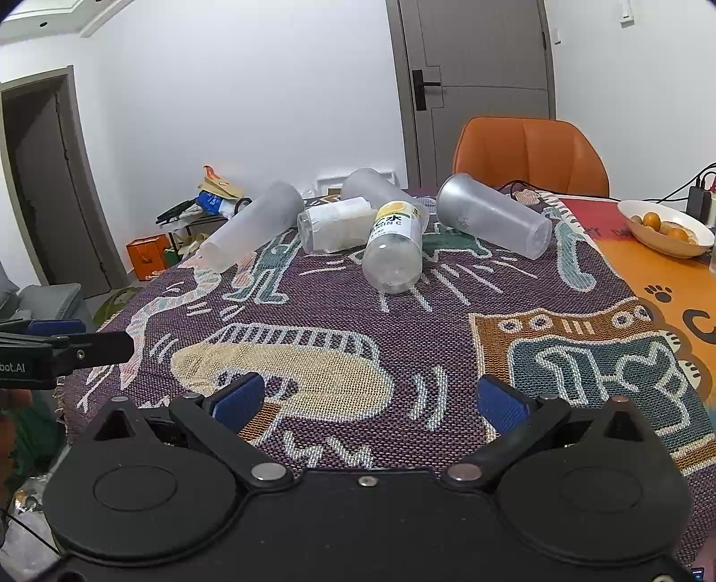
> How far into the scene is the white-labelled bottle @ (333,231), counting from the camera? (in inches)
Maybe 16.7 inches.
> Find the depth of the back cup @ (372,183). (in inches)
About 19.7 inches from the camera.
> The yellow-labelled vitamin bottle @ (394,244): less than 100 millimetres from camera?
No.
